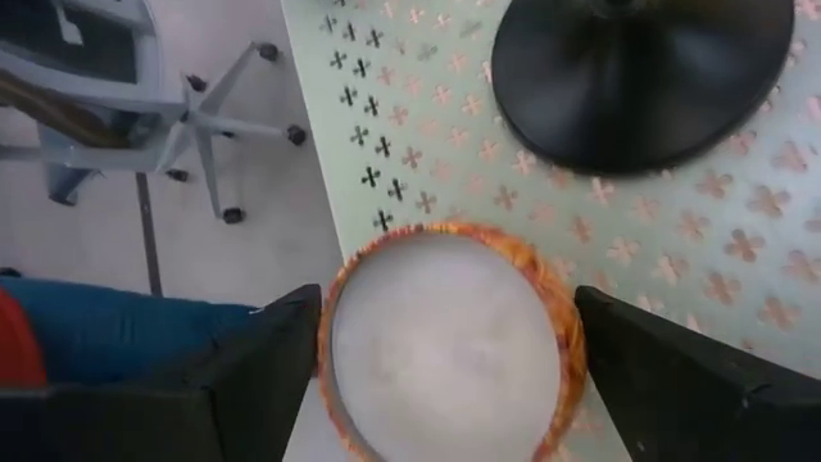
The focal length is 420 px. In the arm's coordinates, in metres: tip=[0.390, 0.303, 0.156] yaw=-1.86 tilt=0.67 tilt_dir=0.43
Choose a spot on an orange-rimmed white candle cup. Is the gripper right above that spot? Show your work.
Orange-rimmed white candle cup: pixel (441, 340)
Where the gripper would land: (451, 303)
Gap right in the image ≈ 0.008 m (as if seen from straight overhead; perspective puts the point's pixel left of the landing spot)
Gap up in the image ≈ -0.007 m
Image right, in the arm's axes = (cos(yaw), sin(yaw)) = (cos(-1.86), sin(-1.86)) = (-0.285, -0.958)
Image up, in the arm's axes = (-sin(yaw), cos(yaw)) = (0.958, -0.285)
Move = gap right * image right + gap up * image up = 0.008 * (-0.285, -0.958) + (-0.007) * (0.958, -0.285) = (-0.009, -0.006) m
New position = tip + move = (0.390, 0.303) + (-0.009, -0.006) = (0.381, 0.297) m
Distance to move = sqrt((-0.009)^2 + (-0.006)^2) = 0.011 m
Lined up (within 0.02 m)? 0.011 < 0.02, so yes
